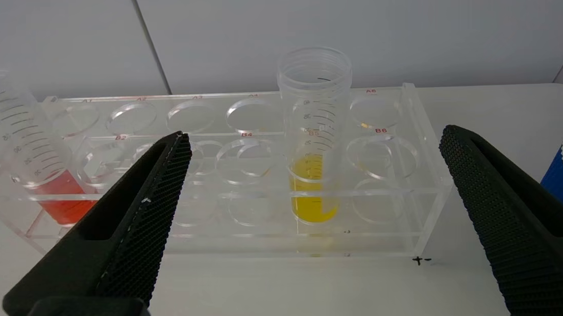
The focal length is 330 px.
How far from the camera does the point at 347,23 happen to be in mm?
292

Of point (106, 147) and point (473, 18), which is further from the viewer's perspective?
point (473, 18)

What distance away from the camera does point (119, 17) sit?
0.293 metres

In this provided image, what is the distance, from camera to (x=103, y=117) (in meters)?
0.212

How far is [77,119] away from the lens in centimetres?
21.9

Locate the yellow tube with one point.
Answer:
[314, 137]

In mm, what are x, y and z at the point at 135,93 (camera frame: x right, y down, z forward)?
(-154, -69, 352)

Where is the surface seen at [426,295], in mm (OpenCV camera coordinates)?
(82, 78, 186)

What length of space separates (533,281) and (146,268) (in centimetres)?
9.4

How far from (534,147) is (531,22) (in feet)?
0.393

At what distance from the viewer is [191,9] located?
286 mm

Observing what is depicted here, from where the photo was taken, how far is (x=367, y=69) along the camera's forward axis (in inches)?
12.75

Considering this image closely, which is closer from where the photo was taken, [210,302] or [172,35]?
[210,302]

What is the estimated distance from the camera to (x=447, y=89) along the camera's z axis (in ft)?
1.029

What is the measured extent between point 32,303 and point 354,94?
0.182 metres

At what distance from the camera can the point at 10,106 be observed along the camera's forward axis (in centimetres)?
16.3

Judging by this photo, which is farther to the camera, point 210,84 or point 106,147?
point 210,84

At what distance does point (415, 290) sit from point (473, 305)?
31 mm
